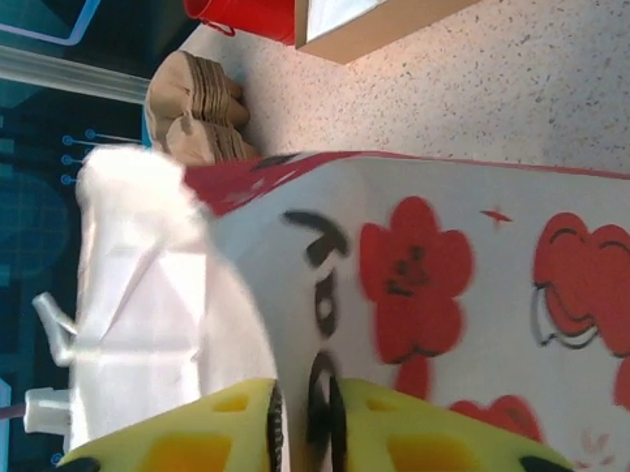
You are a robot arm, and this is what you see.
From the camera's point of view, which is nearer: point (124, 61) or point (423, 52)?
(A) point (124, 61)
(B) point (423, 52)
B
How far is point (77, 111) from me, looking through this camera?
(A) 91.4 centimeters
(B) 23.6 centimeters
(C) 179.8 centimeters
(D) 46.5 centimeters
A
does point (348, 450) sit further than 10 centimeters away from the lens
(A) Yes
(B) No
B
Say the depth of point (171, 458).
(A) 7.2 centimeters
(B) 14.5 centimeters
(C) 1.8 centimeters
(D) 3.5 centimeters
A
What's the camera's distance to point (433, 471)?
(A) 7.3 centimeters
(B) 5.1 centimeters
A
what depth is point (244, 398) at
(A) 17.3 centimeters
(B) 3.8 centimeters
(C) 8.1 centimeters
C
